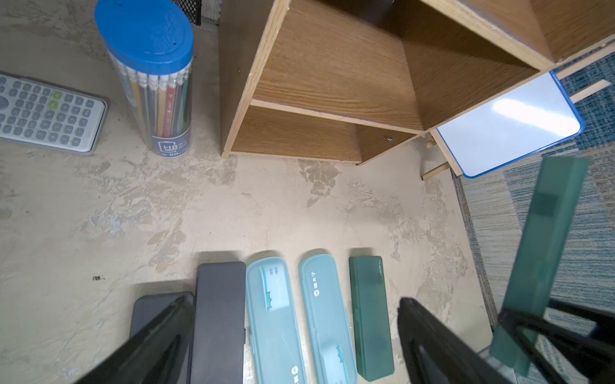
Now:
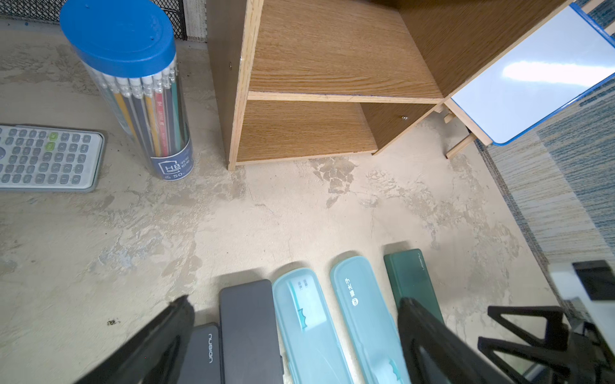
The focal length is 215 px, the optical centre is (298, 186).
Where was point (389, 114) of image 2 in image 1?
[377, 132]
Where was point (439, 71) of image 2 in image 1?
[425, 106]
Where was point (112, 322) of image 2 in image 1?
[98, 277]
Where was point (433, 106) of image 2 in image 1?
[415, 135]
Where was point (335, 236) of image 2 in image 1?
[310, 233]
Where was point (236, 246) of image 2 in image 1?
[219, 228]
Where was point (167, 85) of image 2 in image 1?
[180, 82]
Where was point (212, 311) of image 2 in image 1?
[189, 281]
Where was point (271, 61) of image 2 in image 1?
[276, 73]
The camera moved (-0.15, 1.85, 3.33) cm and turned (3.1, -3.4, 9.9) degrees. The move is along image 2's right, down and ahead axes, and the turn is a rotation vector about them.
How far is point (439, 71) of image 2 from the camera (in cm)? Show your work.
Match in image 1: (425, 106)
Lens distortion: small, but non-square pixels can throw off triangulation
Depth ≈ 32.8 cm
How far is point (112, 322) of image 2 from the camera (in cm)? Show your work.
Match in image 1: (98, 277)
Lens distortion: small, but non-square pixels can throw off triangulation
Depth ≈ 24.8 cm
